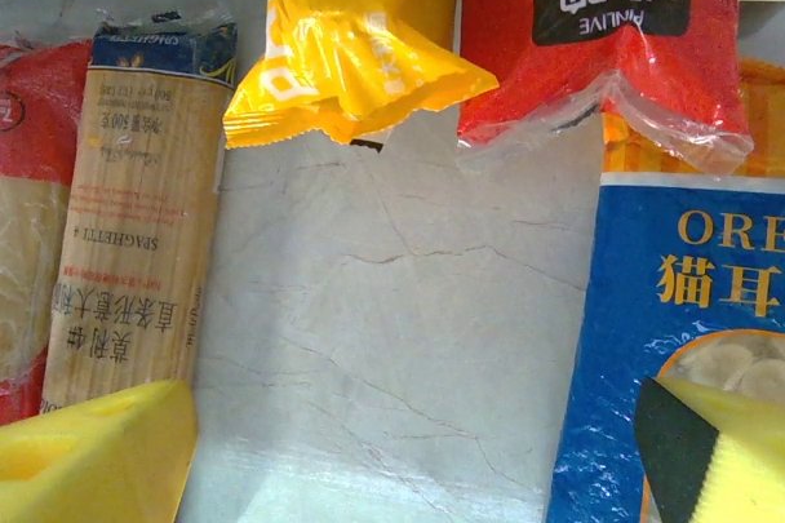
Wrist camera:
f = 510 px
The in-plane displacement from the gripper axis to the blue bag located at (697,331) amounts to 9.5 cm to the right and 3.6 cm down.
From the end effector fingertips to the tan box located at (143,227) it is 19.9 cm.
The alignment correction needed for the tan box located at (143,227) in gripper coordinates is 12.9 cm to the left and 4.0 cm down.
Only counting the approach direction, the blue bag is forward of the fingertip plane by 6.6 cm.
